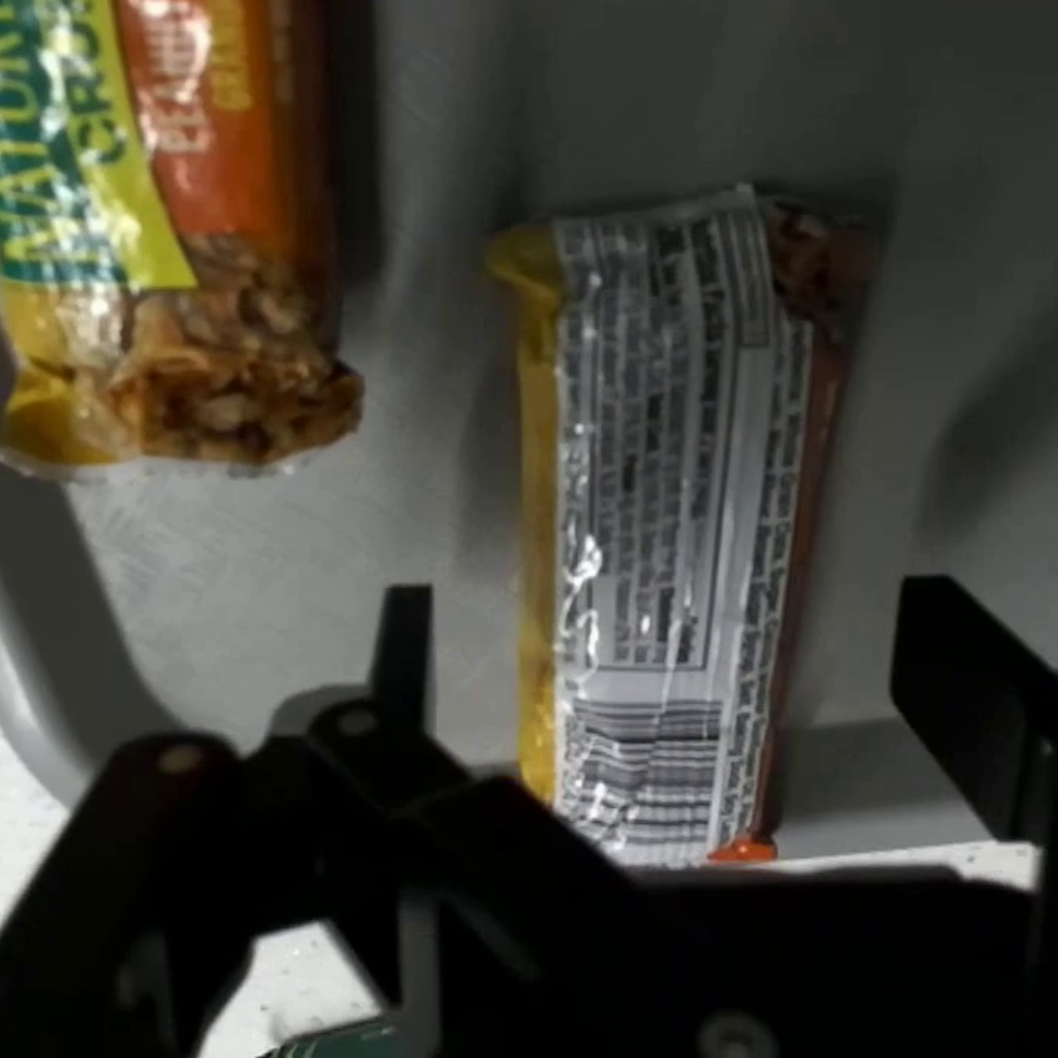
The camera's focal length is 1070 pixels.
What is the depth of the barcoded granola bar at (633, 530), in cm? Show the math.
Actual size ≈ 4.3 cm
Endpoints: (522, 537), (813, 520)
Size in the image = √((813 − 522)² + (537 − 520)²) = 291 px
Depth = focal length × actual size ÷ size in the image = 1070 × 4.3 ÷ 291 = 15.8 cm
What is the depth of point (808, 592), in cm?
19.3
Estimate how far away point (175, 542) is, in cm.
18.5
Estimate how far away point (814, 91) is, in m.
0.147
